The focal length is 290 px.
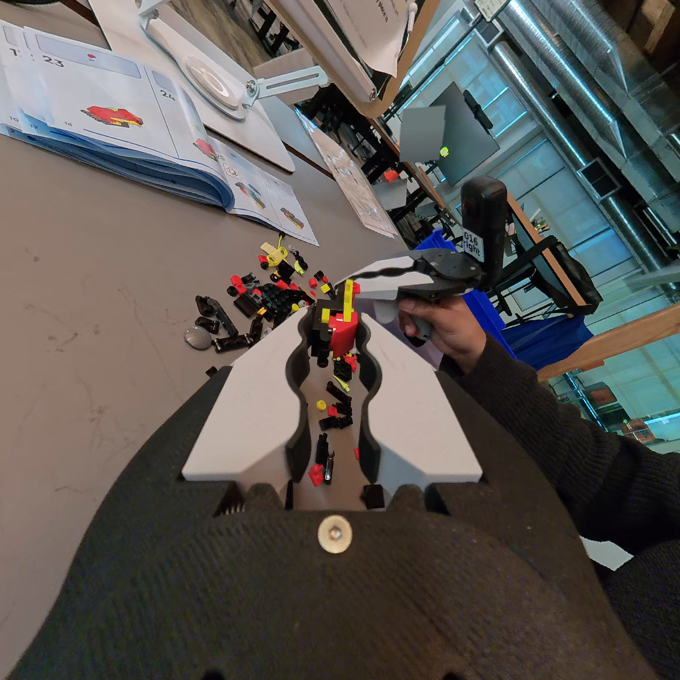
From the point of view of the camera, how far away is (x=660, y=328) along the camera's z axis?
208.9cm

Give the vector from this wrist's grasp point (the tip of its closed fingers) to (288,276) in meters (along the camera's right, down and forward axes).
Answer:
(-0.050, -0.047, 0.120)

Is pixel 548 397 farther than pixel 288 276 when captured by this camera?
Yes

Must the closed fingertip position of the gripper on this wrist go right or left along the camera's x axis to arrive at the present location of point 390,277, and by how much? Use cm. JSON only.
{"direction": "right", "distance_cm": 5.3}

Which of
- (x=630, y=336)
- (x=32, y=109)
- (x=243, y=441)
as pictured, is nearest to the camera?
(x=243, y=441)

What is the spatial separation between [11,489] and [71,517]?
20 millimetres

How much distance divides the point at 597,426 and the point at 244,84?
2.319ft

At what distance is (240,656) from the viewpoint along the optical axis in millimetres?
38

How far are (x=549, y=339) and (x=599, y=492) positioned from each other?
1760 mm

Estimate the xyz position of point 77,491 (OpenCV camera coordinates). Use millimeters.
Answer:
(-99, 57, 108)

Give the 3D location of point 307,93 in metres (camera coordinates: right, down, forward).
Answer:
(-0.248, -1.907, 2.208)

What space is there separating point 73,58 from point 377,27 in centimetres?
28.3

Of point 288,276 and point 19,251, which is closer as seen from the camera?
point 19,251

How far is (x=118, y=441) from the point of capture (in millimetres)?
124

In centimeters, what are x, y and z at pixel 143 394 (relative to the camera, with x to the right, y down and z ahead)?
(-9.6, 2.7, 13.9)

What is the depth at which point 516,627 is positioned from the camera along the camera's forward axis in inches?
1.59

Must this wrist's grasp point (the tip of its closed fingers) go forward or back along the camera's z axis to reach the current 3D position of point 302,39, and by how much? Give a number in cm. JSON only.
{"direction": "forward", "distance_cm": 11.4}

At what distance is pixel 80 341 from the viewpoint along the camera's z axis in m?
0.131

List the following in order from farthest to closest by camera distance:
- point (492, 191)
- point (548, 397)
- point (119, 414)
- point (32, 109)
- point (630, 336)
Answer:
1. point (630, 336)
2. point (548, 397)
3. point (492, 191)
4. point (32, 109)
5. point (119, 414)

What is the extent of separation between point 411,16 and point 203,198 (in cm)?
31.9

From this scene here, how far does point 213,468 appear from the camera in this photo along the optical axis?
0.212 feet

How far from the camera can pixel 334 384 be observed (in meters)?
0.255

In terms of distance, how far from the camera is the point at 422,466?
0.065 meters

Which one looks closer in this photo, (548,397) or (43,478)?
(43,478)

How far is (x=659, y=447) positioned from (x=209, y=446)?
568.7cm

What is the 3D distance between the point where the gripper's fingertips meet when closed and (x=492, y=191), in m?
0.214

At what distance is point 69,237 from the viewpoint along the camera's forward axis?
5.85 inches
